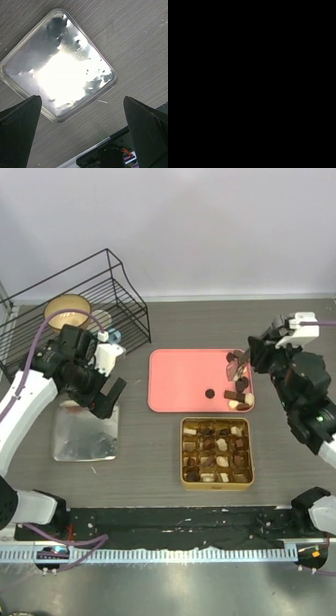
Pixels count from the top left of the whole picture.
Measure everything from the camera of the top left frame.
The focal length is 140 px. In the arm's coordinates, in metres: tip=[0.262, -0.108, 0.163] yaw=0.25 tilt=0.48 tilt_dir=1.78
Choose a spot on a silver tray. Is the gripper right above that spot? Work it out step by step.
Silver tray: at (57, 65)
Where the gripper would land: (81, 60)
Gap right in the picture: about -0.047 m
Gap up in the picture: about -0.010 m
Picture right, in the arm's axes = (cos(yaw), sin(yaw)) = (cos(0.25), sin(0.25)) = (0.969, 0.247)
Picture up, in the arm's axes = (-sin(yaw), cos(yaw)) = (-0.247, 0.969)
Move = gap right * picture right + gap up * picture up = -0.047 * (0.969, 0.247) + (-0.010) * (-0.247, 0.969) = (-0.043, -0.021) m
Target = tip + move = (0.262, -0.108) + (-0.043, -0.021) = (0.219, -0.129) m
Length of the move = sqrt((-0.043)^2 + (-0.021)^2) = 0.048 m
Lined up (within 0.02 m)? 0.048 >= 0.02, so no
